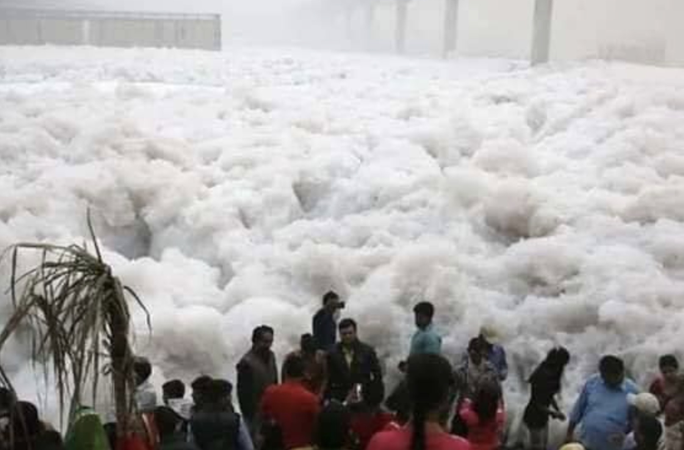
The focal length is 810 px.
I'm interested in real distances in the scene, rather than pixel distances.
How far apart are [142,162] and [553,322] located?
6217 mm

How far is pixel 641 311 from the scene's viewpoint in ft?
24.2

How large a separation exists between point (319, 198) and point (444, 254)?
2690mm

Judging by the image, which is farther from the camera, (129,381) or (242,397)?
(242,397)

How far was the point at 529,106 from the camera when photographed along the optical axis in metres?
13.5

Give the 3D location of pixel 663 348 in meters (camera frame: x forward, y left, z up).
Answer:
(6.93, -2.74, -1.05)

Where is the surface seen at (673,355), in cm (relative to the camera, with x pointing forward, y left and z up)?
(668, -273, -107)

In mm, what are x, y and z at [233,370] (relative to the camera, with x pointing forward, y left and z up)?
(7723, 1032, -1382)

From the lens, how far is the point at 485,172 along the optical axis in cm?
1048

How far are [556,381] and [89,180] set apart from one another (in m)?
6.98

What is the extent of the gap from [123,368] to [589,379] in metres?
3.79

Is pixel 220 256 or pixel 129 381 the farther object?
pixel 220 256

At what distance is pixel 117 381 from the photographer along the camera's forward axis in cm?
295

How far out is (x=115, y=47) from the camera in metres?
32.7

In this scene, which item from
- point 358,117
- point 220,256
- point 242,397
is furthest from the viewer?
point 358,117

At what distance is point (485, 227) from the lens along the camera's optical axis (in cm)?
963

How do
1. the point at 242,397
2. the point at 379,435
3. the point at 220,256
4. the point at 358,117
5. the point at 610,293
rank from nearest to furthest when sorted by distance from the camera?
the point at 379,435 < the point at 242,397 < the point at 610,293 < the point at 220,256 < the point at 358,117

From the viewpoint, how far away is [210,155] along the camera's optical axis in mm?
12092

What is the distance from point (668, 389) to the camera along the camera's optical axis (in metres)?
5.33

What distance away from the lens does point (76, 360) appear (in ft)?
8.86

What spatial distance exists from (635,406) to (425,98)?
35.6 feet

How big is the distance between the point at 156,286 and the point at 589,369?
4.45 meters

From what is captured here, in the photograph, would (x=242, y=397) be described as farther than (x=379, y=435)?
Yes
